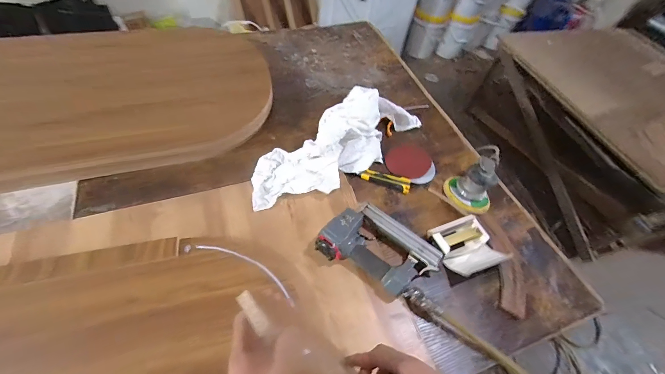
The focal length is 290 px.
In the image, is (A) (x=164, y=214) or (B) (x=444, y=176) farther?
(B) (x=444, y=176)

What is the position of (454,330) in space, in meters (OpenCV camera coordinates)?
(0.229, 0.271, 0.543)

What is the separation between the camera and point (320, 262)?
1.894ft

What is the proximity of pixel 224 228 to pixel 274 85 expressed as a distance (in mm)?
507

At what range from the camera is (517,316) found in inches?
22.15

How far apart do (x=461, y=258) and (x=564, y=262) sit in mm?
246

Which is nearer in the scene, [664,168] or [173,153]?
[173,153]

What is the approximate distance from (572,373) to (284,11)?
2.745 meters

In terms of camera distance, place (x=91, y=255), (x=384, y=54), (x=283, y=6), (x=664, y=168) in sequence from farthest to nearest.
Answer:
(x=283, y=6) → (x=664, y=168) → (x=384, y=54) → (x=91, y=255)

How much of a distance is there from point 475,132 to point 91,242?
2584 millimetres

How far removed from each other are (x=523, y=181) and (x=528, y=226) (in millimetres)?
1831

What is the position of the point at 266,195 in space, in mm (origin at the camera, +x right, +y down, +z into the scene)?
(-155, 19, 674)

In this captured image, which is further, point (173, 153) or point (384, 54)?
point (384, 54)

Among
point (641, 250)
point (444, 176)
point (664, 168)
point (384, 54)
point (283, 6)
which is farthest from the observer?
point (283, 6)

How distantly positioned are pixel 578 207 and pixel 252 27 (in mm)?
2254

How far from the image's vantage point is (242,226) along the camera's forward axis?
639 mm

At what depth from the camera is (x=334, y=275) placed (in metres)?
0.567

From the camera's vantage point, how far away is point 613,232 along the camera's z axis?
1627 mm

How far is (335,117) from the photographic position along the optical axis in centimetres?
77.2

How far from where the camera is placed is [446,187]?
0.730 m

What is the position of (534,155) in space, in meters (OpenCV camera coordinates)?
(1.419, -0.218, 2.025)

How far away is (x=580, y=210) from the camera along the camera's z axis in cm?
170.4

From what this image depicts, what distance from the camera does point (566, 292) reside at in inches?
24.46
